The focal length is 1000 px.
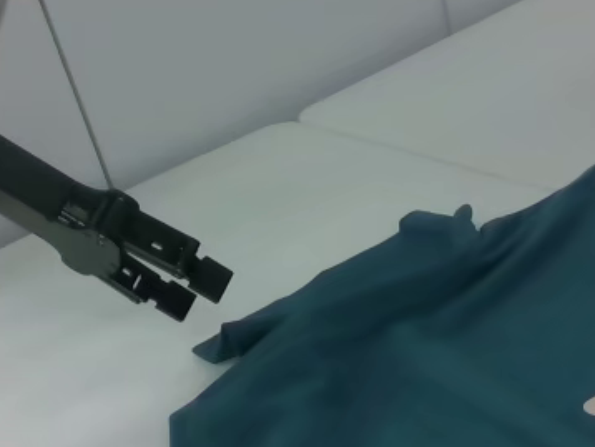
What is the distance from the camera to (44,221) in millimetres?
472

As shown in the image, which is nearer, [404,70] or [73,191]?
[73,191]

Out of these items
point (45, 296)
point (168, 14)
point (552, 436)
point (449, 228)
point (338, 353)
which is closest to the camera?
point (552, 436)

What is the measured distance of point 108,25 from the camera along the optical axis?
849 millimetres

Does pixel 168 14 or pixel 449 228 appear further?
pixel 168 14

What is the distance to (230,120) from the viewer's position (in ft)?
3.041

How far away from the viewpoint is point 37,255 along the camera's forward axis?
0.794 m

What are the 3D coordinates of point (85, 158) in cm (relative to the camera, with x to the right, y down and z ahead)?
(-18.4, -5.7, 86.6)

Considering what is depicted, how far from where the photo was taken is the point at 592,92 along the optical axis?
0.790 m

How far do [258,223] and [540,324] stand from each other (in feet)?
0.864

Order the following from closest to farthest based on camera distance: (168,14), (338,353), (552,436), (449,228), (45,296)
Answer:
(552,436) < (338,353) < (449,228) < (45,296) < (168,14)

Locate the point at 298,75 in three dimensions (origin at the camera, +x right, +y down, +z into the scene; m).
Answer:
(0.001, -0.139, 0.952)

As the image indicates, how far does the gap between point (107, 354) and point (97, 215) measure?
171 millimetres

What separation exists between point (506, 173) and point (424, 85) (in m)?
0.225

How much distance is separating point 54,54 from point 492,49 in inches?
15.69

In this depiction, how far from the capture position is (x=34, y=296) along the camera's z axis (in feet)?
2.373

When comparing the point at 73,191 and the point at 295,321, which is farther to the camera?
the point at 295,321

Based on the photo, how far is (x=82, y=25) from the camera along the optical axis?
2.747ft

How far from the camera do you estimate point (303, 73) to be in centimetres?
95.4

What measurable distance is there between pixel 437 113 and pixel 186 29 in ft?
0.758

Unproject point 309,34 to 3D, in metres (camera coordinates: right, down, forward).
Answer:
(0.011, -0.177, 0.947)

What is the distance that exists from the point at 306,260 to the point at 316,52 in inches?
13.64

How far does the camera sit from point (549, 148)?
72.1cm
